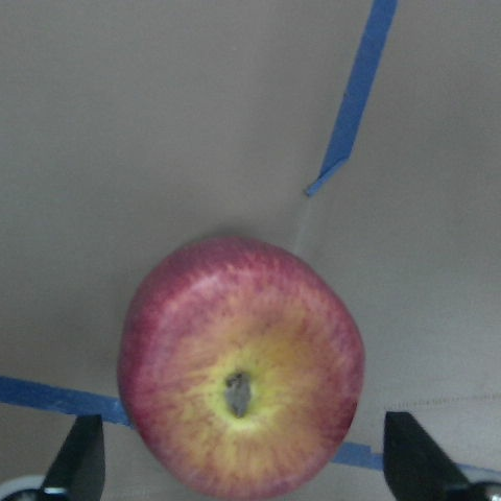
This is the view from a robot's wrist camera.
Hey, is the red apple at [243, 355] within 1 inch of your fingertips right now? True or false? False.
